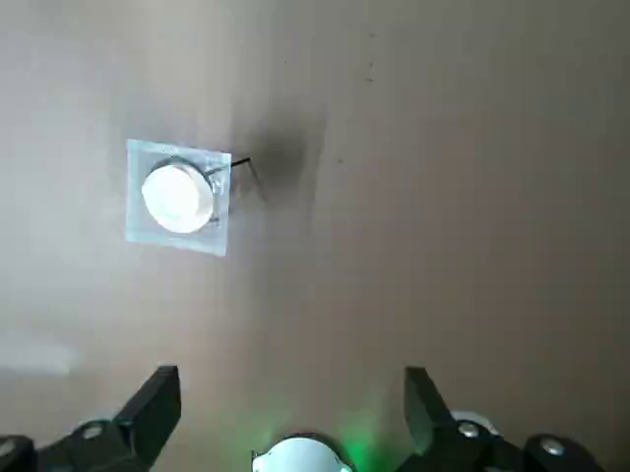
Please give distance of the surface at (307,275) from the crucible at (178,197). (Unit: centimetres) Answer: 24.6
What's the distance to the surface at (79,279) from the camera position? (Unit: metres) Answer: 0.637
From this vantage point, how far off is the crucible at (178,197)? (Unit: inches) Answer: 17.7
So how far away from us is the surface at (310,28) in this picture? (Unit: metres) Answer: 0.514
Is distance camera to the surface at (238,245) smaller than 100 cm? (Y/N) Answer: Y.
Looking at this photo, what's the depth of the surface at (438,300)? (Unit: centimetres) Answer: 61.1
